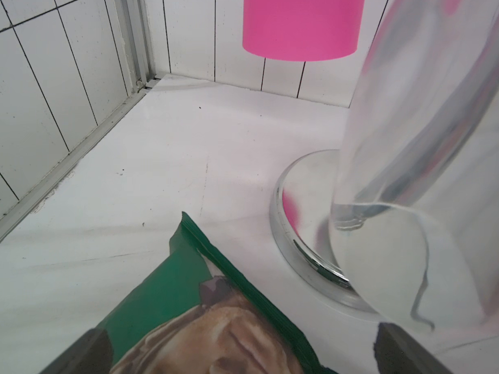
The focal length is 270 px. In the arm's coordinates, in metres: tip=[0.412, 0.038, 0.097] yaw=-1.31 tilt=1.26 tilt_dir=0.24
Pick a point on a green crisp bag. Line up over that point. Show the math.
Green crisp bag: pixel (214, 359)
Where the gripper would land: (224, 364)
Gap right in the picture ≈ -0.005 m
Gap up in the picture ≈ 0.001 m
Picture right, in the arm's axes = (cos(yaw), sin(yaw)) = (cos(-1.31), sin(-1.31)) = (0.258, -0.966)
Picture up, in the arm's axes = (-sin(yaw), cos(yaw)) = (0.966, 0.258)
Move = gap right × picture right + gap up × picture up = -0.005 × (0.258, -0.966) + 0.001 × (0.966, 0.258) = (0.000, 0.005) m
Target = tip + move = (0.412, 0.038) + (0.000, 0.005) = (0.412, 0.043) m
Length of the move = √(0.000² + 0.005²) = 0.005 m
Lined up already (within 0.02 m)? 0.005 < 0.02, so yes
